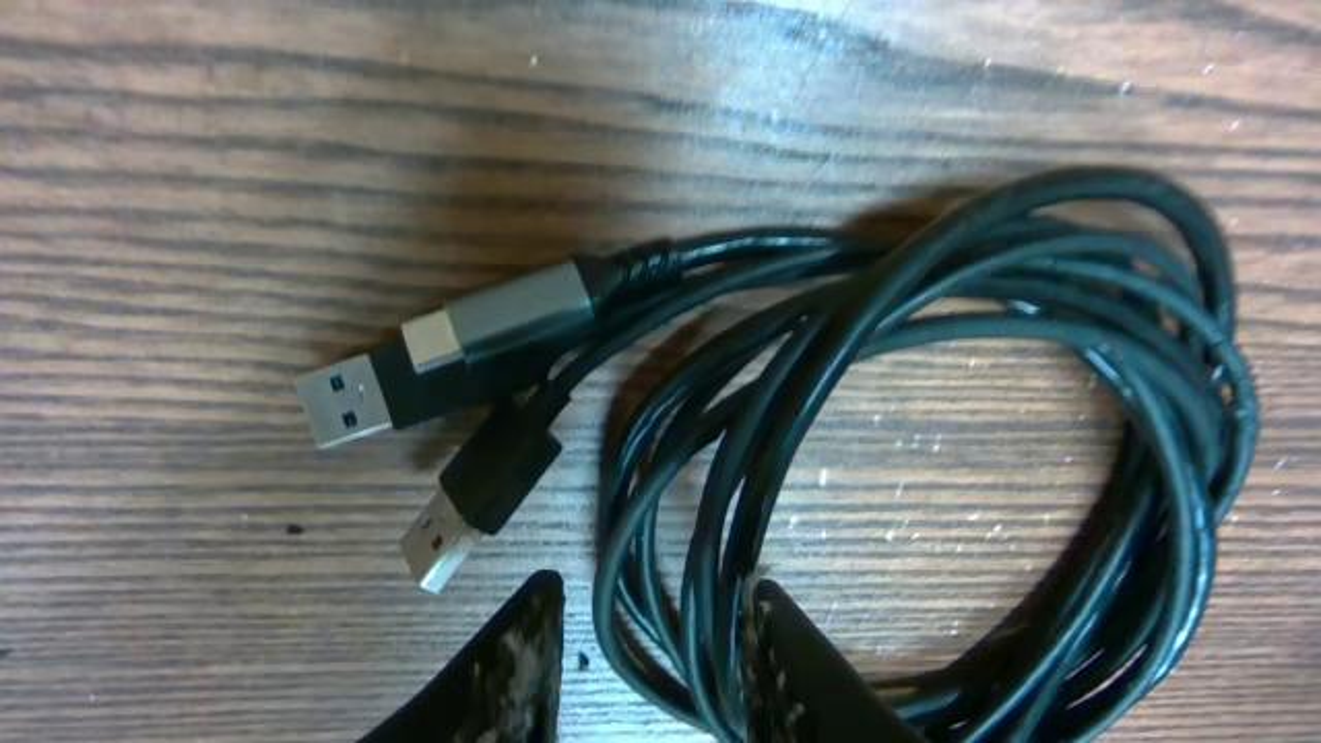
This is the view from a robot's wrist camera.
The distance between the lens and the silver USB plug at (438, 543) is 10.5 cm.
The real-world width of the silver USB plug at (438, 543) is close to 1.2 cm.
